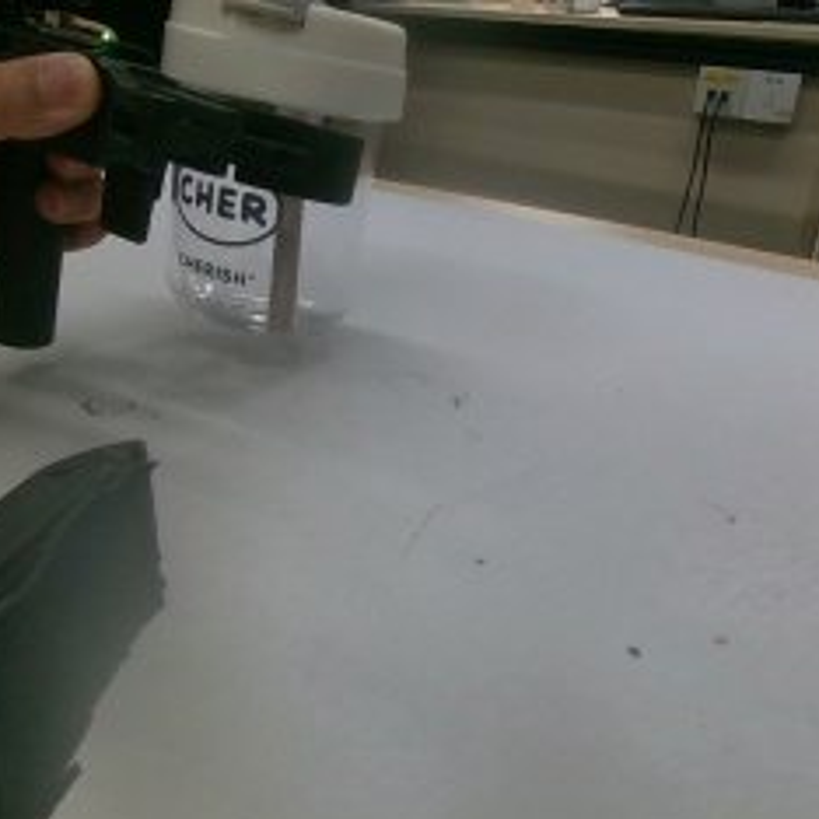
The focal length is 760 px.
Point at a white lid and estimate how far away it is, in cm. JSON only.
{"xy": [320, 64], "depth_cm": 24.5}
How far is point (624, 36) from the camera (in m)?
1.399
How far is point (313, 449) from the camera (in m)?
0.250
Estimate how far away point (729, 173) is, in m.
1.427
